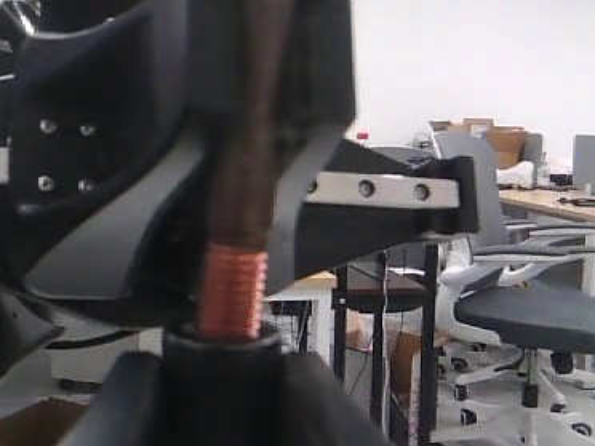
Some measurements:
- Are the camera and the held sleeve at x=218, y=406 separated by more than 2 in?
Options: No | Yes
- Yes
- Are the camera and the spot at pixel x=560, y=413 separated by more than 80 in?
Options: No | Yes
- Yes
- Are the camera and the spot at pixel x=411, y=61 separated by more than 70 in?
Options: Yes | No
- Yes
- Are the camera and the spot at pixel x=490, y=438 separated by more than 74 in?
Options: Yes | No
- Yes
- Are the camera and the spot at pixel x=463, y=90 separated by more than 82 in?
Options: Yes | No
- Yes
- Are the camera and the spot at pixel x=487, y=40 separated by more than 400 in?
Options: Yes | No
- No
